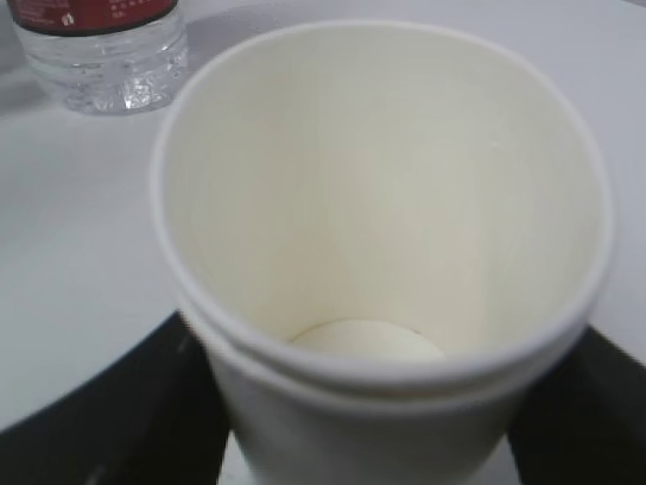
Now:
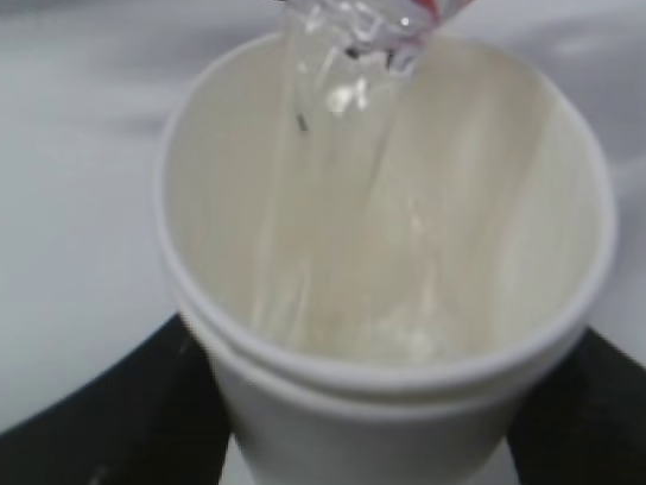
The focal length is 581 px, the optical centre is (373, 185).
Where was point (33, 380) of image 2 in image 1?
out of view
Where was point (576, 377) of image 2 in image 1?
on the gripper
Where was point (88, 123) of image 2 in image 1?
out of view
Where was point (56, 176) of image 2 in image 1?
out of view
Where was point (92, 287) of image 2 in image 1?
out of view
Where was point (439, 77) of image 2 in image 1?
out of view
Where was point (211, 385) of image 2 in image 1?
on the gripper
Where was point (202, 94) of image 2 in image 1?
moved
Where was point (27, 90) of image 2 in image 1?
out of view
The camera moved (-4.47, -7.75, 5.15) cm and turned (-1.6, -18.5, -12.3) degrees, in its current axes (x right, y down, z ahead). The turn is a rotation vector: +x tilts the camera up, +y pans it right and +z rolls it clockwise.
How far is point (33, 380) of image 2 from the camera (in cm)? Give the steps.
In image 1: out of view, so can't triangulate
Depth: about 19.1 cm
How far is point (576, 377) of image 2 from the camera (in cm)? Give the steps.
In image 1: it moves with the camera, so can't triangulate
Depth: about 8.0 cm
